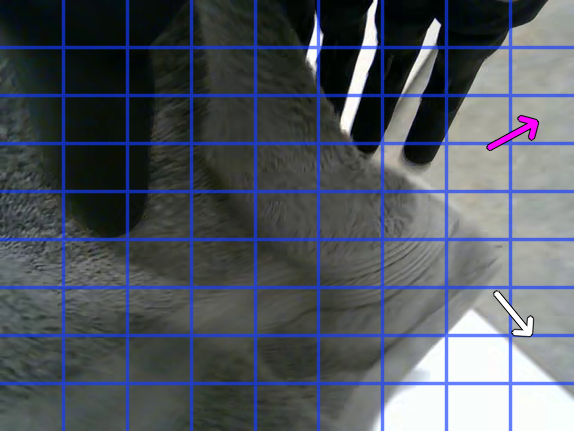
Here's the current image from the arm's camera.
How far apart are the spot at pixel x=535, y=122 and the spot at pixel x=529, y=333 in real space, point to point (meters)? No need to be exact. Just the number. 0.32
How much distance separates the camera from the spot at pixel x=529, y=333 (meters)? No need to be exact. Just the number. 0.47
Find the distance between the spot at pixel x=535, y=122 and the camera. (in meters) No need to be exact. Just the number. 0.54
